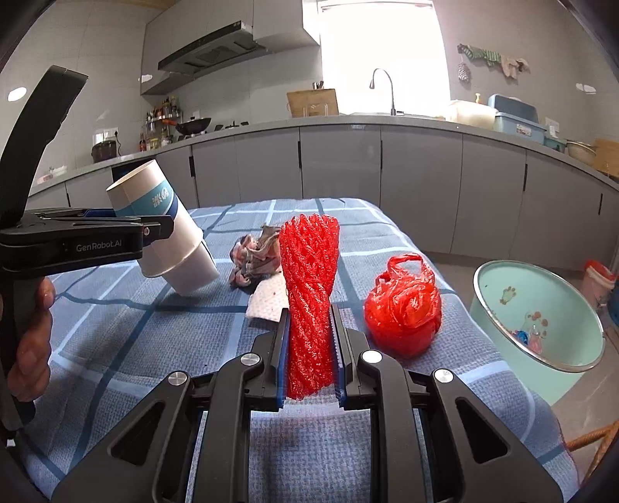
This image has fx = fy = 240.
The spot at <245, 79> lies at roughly 158 cm from the camera.
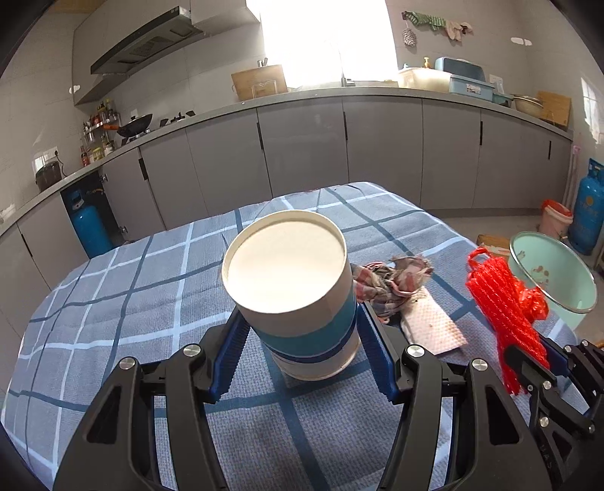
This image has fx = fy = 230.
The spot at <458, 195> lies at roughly 117 cm from the camera.
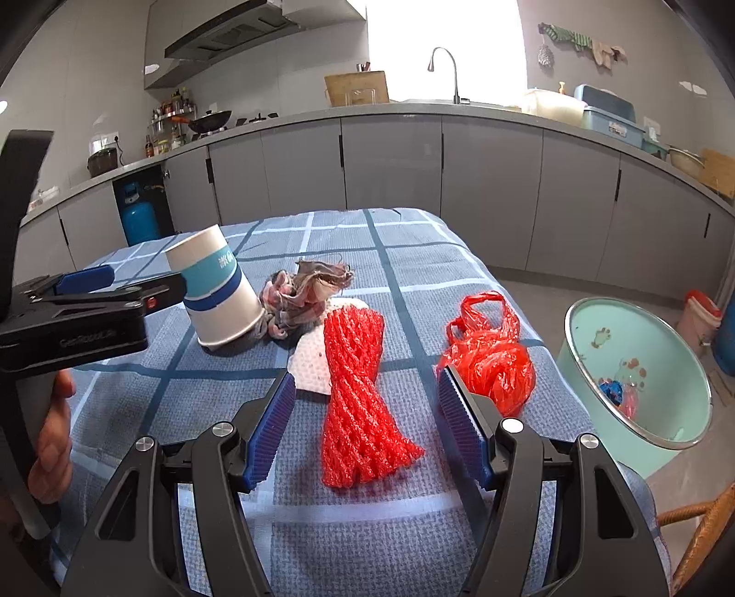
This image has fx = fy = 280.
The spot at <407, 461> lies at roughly 11 cm from the camera.
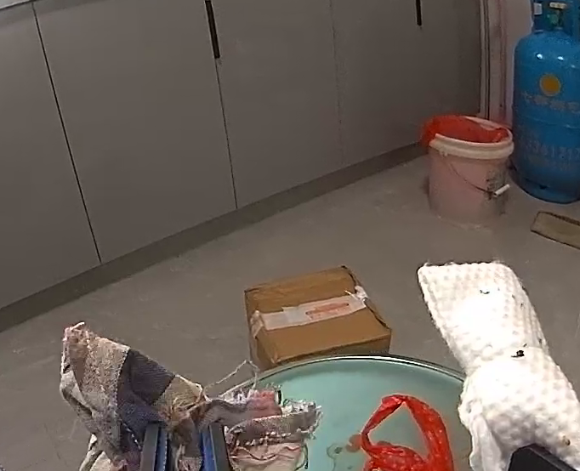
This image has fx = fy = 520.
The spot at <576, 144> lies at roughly 145 cm from the camera.
